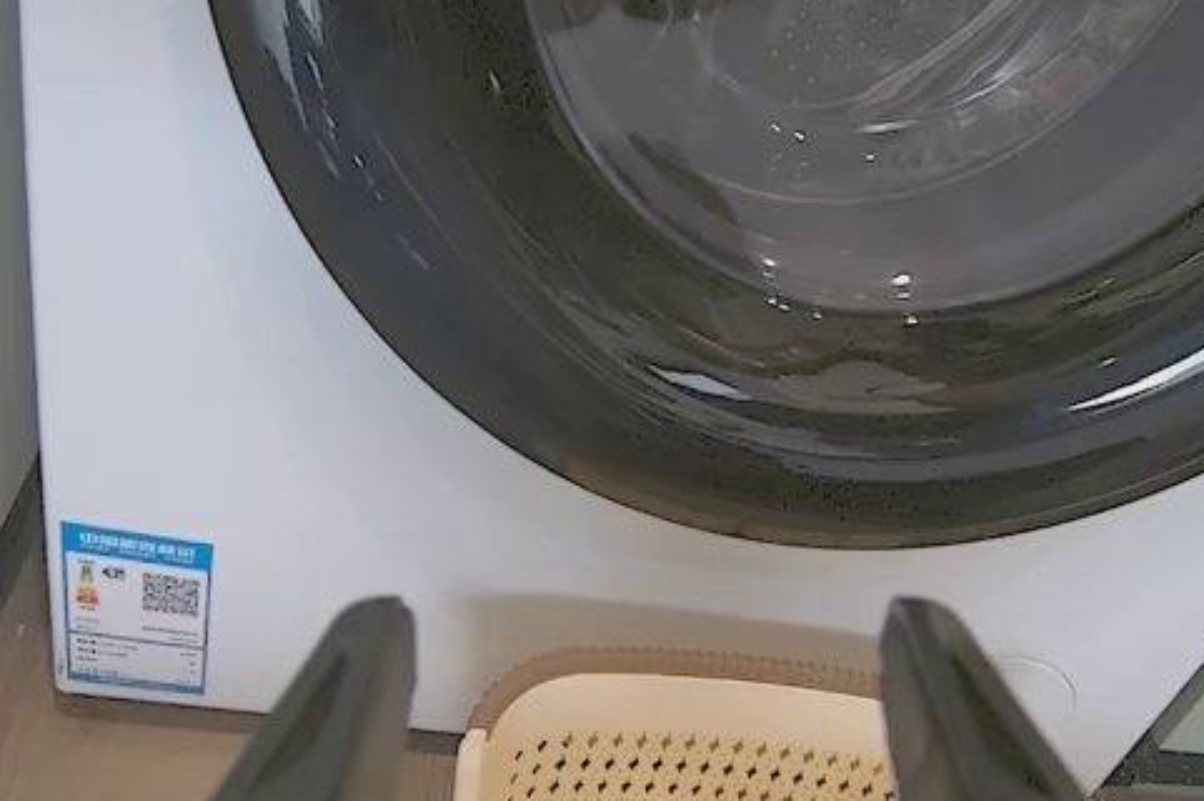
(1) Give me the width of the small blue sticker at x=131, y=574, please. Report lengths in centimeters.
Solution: 7.0 cm
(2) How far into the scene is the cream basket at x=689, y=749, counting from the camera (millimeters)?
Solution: 604 mm
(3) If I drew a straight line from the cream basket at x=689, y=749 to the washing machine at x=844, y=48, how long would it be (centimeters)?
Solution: 33.5 cm
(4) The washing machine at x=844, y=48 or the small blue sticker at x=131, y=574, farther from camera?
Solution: The small blue sticker
